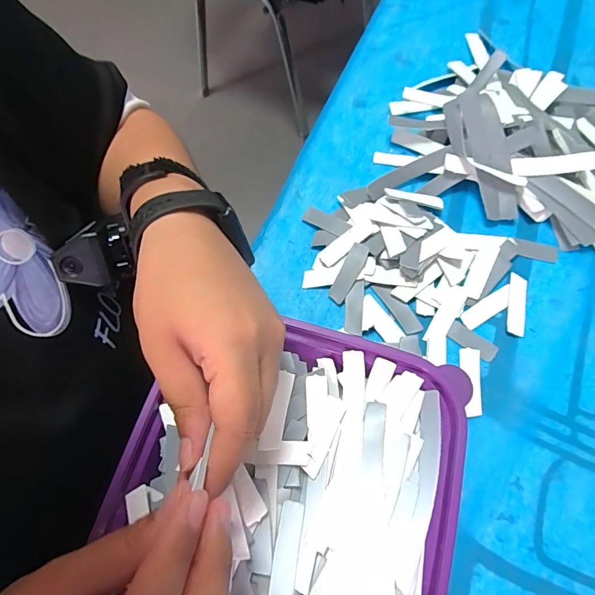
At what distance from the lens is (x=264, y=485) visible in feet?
0.73

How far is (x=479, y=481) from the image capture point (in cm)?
24.6

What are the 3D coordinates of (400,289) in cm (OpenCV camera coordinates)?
(7.7, -0.6, 29.8)

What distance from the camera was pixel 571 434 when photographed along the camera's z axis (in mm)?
266

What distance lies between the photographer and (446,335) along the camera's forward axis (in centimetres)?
28.9

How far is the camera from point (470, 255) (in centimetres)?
30.5

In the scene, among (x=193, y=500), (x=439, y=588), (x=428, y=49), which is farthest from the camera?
(x=428, y=49)

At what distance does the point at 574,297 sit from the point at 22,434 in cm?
37.8

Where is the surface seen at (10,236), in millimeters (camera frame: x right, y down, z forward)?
(-157, -34, 217)

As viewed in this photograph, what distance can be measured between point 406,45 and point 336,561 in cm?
45.0

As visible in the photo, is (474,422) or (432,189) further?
(432,189)

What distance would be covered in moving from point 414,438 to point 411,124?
26.9 cm

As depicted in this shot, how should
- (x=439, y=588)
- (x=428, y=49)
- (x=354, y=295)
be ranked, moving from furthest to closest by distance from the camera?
(x=428, y=49)
(x=354, y=295)
(x=439, y=588)

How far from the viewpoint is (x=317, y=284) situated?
0.999 feet

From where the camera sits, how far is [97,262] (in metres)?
0.23

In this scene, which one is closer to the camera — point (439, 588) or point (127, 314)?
point (439, 588)

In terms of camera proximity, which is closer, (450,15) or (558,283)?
(558,283)

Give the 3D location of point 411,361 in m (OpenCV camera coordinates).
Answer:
(0.070, 0.039, 0.243)

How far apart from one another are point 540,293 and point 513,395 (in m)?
0.09

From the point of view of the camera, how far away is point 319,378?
25.2 cm

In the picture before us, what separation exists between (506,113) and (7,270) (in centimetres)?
38.7

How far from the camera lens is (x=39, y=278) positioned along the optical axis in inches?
8.96

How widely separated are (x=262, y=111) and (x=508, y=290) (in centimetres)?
136.2
